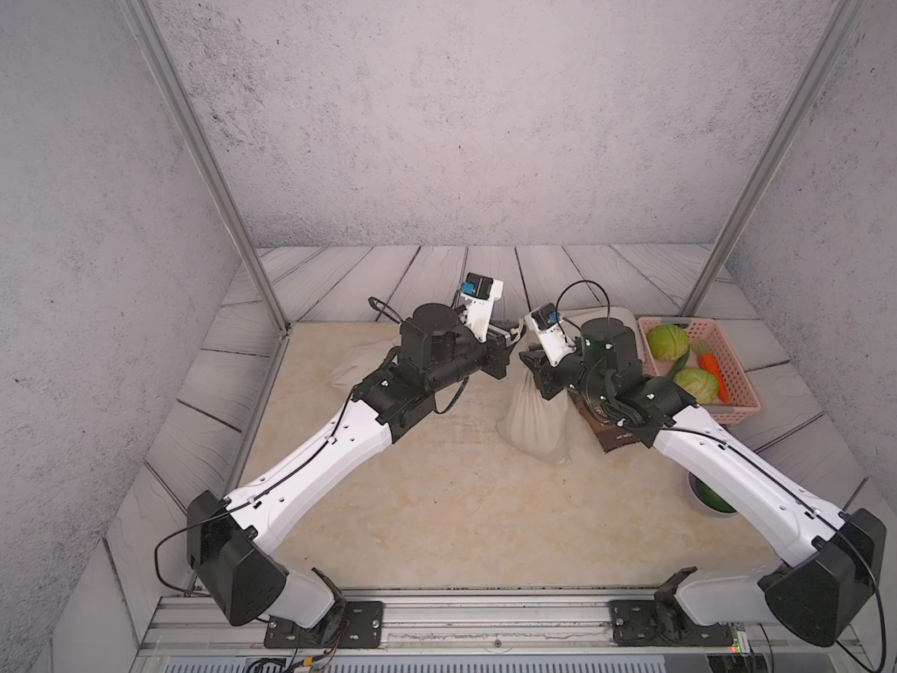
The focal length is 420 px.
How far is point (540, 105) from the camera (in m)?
0.84
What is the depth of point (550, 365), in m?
0.66
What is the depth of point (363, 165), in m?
0.93
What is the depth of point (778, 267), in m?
0.91
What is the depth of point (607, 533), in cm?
85.3
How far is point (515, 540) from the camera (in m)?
0.84
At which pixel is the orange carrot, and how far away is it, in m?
(708, 362), 1.104 m
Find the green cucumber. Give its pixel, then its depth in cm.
(680, 363), 111.7 cm
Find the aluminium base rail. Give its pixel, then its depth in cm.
(407, 626), 75.7 cm
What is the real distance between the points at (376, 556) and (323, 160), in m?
0.83
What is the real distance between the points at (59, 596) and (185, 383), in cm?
37.5
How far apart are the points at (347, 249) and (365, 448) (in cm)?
73.4
